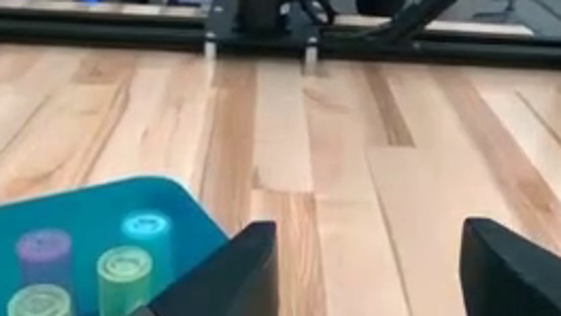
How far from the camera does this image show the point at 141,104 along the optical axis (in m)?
0.605

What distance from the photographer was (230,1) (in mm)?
792

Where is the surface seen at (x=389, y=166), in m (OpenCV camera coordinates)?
(0.084, 0.006, 0.521)

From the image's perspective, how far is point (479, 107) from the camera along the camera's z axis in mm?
643

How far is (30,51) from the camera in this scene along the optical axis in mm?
726

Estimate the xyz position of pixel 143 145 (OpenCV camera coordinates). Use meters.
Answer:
(-0.104, -0.010, 0.534)

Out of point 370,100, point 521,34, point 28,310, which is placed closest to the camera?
point 28,310

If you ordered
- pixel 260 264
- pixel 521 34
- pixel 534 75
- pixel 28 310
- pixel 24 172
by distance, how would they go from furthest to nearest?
pixel 521 34 → pixel 534 75 → pixel 24 172 → pixel 28 310 → pixel 260 264

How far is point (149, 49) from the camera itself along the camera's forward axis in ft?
2.465

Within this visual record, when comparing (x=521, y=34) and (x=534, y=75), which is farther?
(x=521, y=34)

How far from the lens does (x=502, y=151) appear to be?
55.7 cm

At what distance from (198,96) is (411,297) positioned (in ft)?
1.055

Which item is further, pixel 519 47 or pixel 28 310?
pixel 519 47

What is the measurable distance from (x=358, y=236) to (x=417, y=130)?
0.607 ft

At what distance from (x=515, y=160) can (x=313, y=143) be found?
163mm

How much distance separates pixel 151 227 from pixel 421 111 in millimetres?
373

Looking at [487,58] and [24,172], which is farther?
[487,58]

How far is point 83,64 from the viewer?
0.698 metres

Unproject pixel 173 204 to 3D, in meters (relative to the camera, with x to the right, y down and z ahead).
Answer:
(-0.050, 0.022, 0.332)

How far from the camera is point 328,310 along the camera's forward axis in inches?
14.40

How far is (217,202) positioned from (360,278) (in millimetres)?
117

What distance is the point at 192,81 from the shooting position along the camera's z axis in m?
0.666
